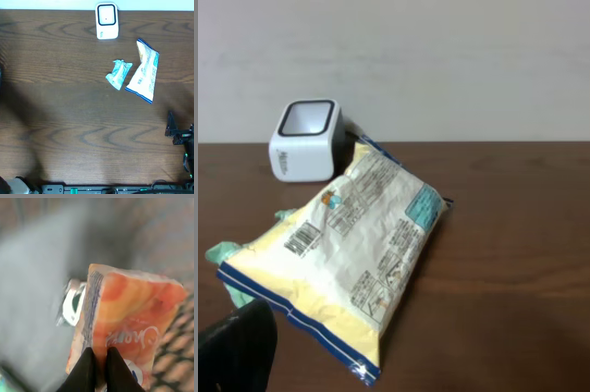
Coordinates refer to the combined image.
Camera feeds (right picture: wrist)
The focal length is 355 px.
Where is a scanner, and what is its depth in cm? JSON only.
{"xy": [305, 138], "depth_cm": 48.0}
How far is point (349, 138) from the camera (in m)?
0.618
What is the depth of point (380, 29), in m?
0.528
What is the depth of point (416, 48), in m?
0.538
